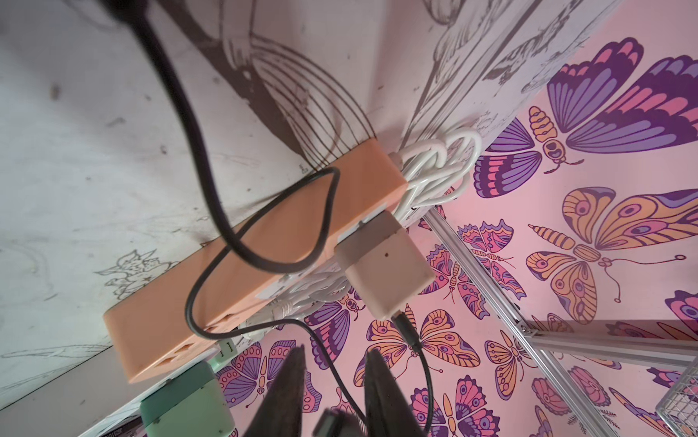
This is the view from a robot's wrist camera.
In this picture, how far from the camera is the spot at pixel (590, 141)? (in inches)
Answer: The camera is 14.8 in from the spot at pixel (590, 141).
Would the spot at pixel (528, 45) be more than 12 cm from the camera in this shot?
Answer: Yes.
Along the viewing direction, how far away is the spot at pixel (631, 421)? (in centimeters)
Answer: Estimated at 58.9 cm.
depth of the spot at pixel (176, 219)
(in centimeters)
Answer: Its depth is about 9.5 cm.
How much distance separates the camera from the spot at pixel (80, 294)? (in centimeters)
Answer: Maybe 9.4 cm.
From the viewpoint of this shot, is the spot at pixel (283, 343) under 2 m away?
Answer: Yes.
